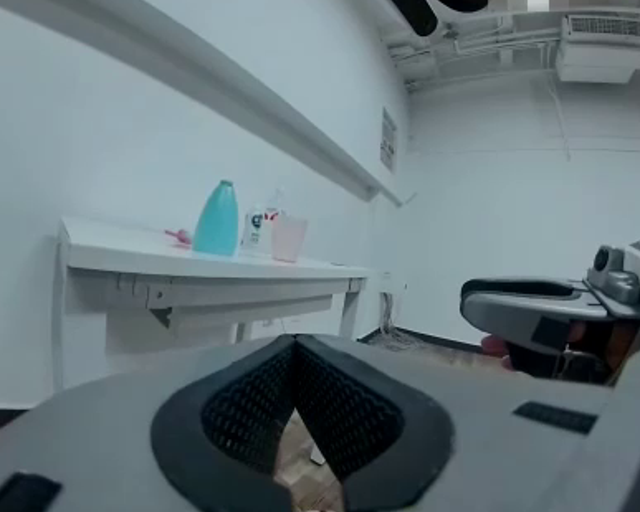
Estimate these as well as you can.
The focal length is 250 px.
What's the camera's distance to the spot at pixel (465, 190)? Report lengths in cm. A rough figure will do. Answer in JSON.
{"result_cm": 235}
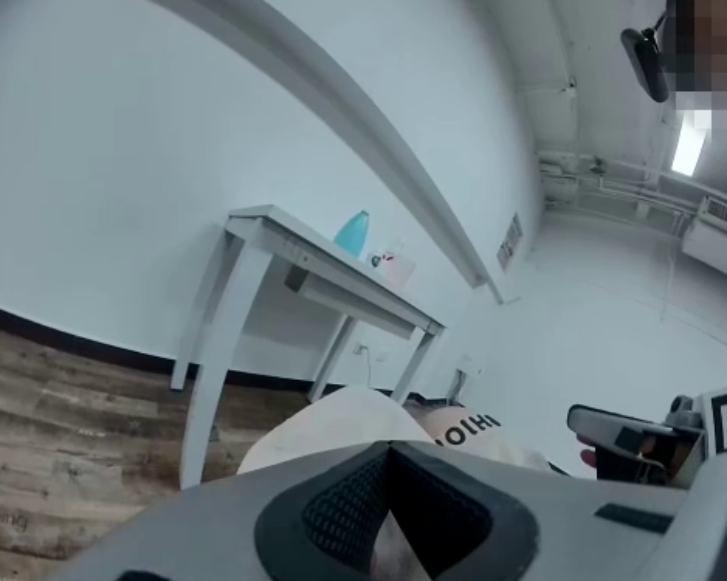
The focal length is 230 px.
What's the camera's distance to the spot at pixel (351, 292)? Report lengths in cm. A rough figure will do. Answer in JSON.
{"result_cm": 65}
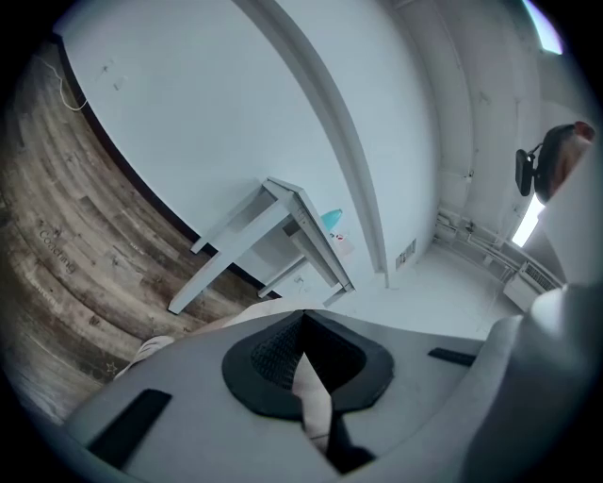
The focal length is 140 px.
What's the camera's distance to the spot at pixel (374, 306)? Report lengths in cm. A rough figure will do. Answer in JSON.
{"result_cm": 235}
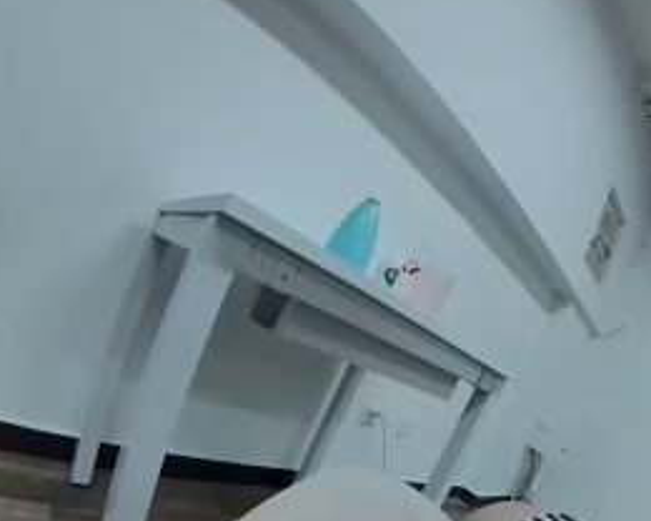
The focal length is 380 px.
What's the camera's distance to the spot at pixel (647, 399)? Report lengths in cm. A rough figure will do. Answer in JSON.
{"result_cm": 182}
